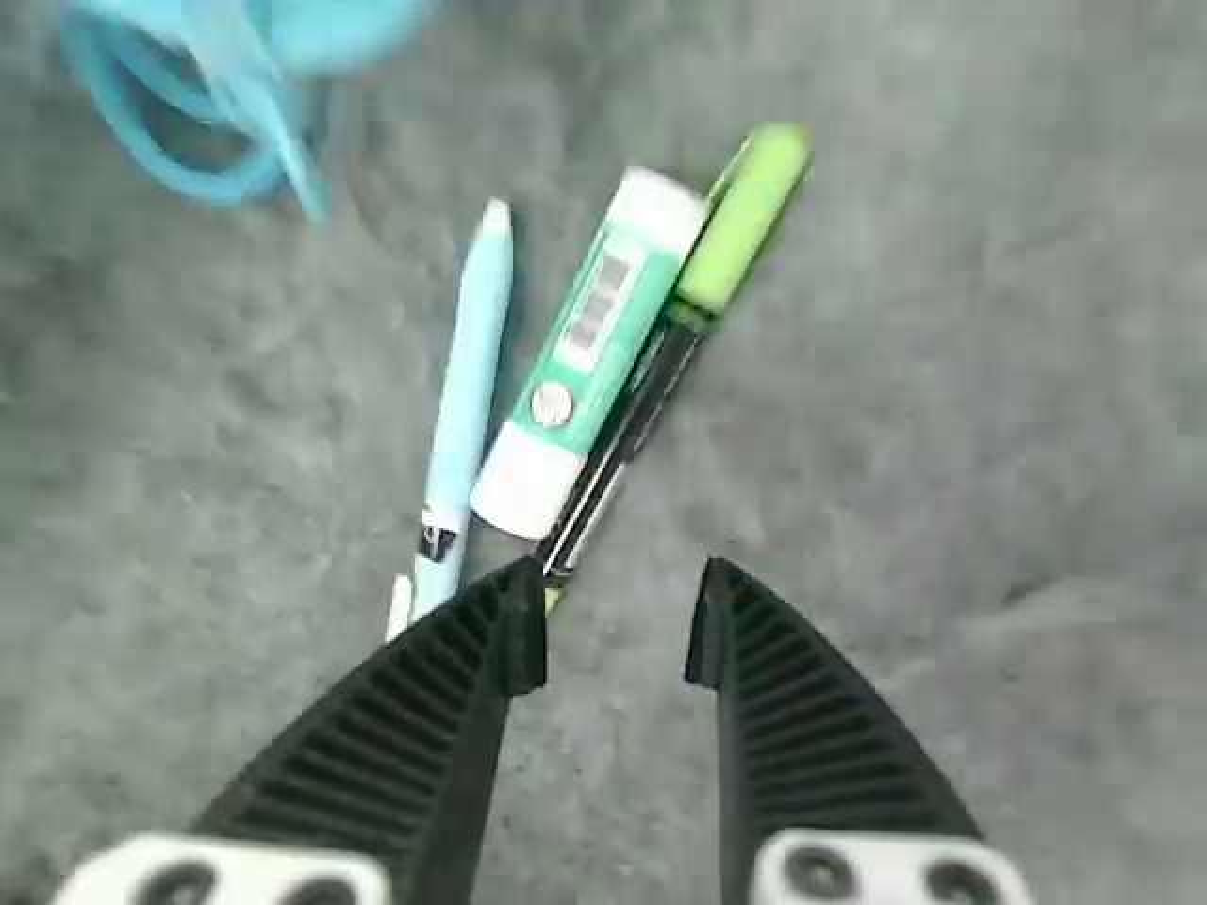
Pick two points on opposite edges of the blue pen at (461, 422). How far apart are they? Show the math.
True size ≈ 1.1 cm
Opposite edges: (438, 417), (488, 428)
Size in the image = √((488 - 438)² + (428 - 417)²) = 51 px
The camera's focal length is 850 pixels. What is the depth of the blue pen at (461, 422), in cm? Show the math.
Depth = focal length · true size / size in the image = 850 · 1.1 / 51 = 18.3 cm
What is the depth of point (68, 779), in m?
0.211
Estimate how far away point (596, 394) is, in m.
0.179
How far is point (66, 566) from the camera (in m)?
0.200
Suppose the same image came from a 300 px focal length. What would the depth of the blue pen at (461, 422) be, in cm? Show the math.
Depth = focal length · true size / size in the image = 300 · 1.1 / 51 = 6.5 cm
